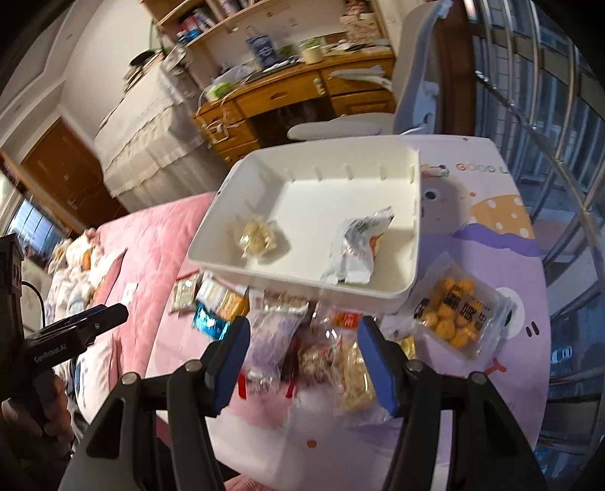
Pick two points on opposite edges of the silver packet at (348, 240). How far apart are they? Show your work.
Actual span ~ 4.8 cm
Endpoints: (335, 236), (373, 250)
Span in pixels = sqrt((373 - 335)**2 + (250 - 236)**2) = 40 px
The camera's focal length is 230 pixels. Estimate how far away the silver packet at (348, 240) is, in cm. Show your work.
Distance = focal length * actual span / span in pixels = 230 * 4.8 / 40 = 27.6 cm
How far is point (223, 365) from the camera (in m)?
0.082
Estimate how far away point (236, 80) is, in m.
1.118
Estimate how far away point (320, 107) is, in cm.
128.7
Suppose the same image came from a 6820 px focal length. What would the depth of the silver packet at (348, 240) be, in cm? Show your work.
Distance = focal length * actual span / span in pixels = 6820 * 4.8 / 40 = 818.4 cm
